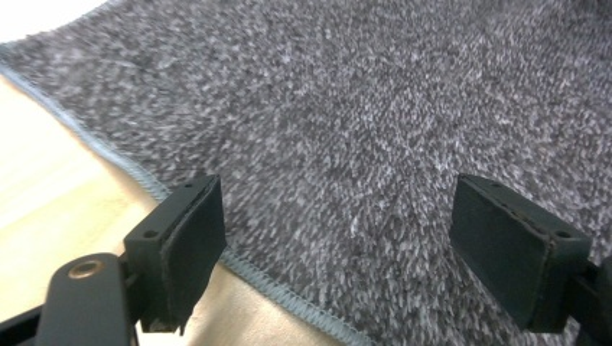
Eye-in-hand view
1. If you stretched a string from pixel (231, 189) straight to the hem at (238, 263), how long would it be? Give it in cm. Don't guess: give "not visible" if it isn't shown.
2.5 cm
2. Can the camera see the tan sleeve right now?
No
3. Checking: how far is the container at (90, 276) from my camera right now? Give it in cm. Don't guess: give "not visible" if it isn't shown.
not visible
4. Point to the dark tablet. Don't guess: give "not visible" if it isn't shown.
not visible
5. What depth does the camera see pixel (357, 153) at? Give it in cm.
13.1 cm
6. Depth to pixel (195, 317), please. Give it in cm.
9.6 cm
